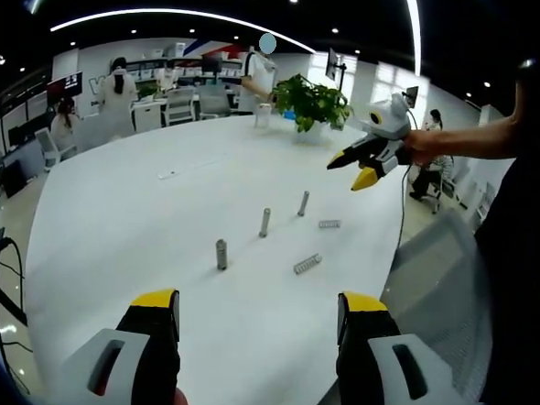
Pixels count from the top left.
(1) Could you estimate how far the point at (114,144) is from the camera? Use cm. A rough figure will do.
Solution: 70 centimetres
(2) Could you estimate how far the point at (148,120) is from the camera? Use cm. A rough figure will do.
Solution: 224 centimetres
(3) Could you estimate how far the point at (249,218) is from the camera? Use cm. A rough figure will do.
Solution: 39 centimetres
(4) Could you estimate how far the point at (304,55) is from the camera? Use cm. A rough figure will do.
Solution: 486 centimetres
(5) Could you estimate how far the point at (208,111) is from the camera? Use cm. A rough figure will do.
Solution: 196 centimetres
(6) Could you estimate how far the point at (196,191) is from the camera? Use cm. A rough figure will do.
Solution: 44 centimetres
